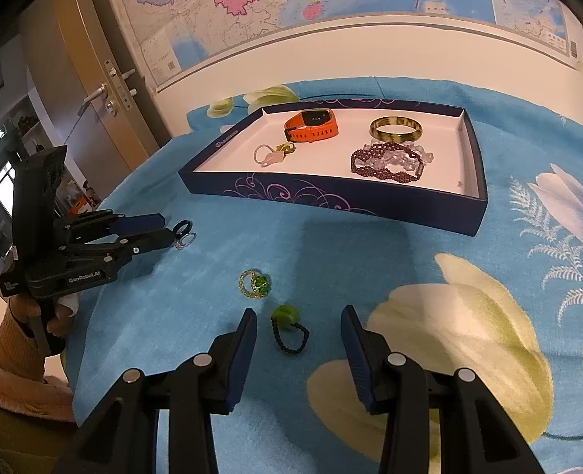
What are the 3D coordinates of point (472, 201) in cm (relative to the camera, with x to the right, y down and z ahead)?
(10.7, -2.3, 11.5)

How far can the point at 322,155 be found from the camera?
246mm

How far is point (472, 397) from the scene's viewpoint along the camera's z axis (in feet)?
0.150

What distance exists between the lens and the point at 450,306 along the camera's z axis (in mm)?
107

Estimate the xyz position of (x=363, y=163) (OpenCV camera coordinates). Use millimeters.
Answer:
(65, -67, 209)

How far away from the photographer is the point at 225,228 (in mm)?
208

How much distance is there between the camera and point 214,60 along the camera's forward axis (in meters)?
0.404

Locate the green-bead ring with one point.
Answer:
(288, 328)

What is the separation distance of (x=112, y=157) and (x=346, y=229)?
84.9cm

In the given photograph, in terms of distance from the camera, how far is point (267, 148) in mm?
295

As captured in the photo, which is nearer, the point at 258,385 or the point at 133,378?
the point at 133,378

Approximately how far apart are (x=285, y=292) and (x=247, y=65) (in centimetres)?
45.6

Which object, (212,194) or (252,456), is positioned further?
(212,194)

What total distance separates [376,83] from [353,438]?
40.8 centimetres

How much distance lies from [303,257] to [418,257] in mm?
75

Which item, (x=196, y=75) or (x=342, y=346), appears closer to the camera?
(x=342, y=346)

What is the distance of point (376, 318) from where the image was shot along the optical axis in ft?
0.389

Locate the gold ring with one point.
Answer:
(256, 283)

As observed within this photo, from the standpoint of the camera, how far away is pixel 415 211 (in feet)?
0.476
